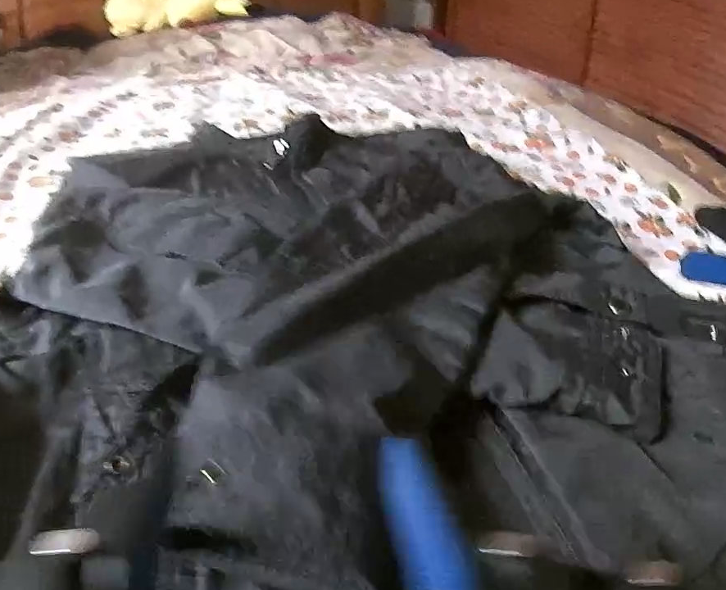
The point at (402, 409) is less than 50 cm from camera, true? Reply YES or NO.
YES.
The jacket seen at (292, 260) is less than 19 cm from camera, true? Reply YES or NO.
NO.
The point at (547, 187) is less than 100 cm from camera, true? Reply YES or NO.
YES.
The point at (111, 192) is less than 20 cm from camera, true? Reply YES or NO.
NO.
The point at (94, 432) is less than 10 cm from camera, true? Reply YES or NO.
NO.
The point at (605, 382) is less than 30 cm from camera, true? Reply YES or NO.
YES.
